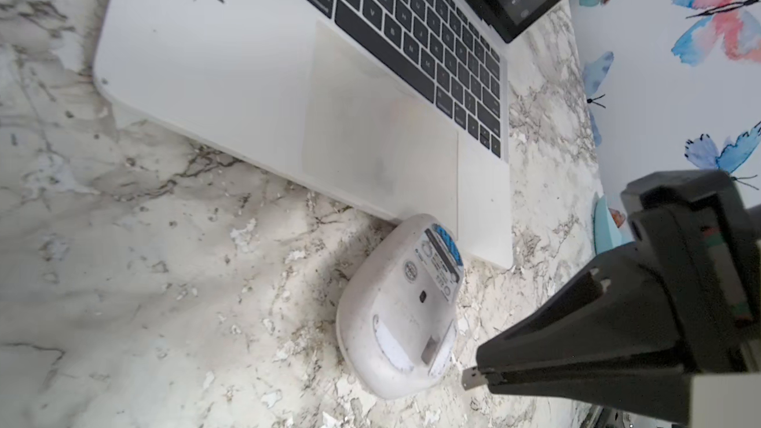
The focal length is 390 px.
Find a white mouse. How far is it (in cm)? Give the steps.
Position in the image: (396, 310)
Endpoints: (388, 399), (408, 219)
Size in the image = sqrt((408 - 388)^2 + (399 - 219)^2) = 181 px
Physical size: about 8.9 cm
Distance = focal length * physical size / size in the image = 390 * 8.9 / 181 = 19.2 cm
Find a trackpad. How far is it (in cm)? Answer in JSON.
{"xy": [380, 138], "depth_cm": 23.8}
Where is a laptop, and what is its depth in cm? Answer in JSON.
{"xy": [311, 28], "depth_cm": 20.9}
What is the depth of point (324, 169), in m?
0.202
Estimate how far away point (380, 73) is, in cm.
24.7
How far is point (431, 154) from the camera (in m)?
0.277
